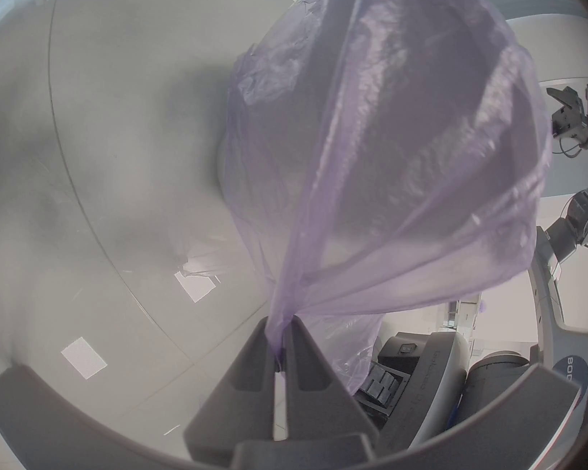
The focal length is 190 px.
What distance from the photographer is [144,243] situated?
0.158 meters

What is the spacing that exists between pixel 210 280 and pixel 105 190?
0.507ft

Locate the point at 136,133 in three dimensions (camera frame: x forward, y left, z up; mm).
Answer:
(147, 174, 112)

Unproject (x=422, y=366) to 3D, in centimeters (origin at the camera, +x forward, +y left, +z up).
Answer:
(25.4, -22.7, -23.0)

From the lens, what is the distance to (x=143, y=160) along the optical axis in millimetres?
155

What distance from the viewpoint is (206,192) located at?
8.13 inches

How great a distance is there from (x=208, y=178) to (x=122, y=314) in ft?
0.603

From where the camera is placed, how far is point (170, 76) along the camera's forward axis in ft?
0.542

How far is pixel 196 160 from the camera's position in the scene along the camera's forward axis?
0.645 ft

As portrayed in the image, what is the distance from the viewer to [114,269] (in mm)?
136

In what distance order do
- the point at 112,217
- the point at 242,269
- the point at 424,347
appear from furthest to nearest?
1. the point at 424,347
2. the point at 242,269
3. the point at 112,217

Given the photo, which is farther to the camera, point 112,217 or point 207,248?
point 207,248

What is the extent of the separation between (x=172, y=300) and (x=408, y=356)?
43.0cm

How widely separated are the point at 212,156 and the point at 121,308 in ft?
0.673

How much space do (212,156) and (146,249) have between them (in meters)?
0.136

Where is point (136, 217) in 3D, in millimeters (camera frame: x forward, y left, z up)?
(153, 162, 15)

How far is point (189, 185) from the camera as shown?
19.2 cm

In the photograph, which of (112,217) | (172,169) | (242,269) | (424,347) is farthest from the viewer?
(424,347)

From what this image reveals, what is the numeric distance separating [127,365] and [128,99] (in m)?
0.307

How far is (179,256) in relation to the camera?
0.184 meters

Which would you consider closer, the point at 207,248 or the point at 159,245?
the point at 159,245

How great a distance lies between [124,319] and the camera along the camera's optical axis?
0.139 m

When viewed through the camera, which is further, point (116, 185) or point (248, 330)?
point (248, 330)
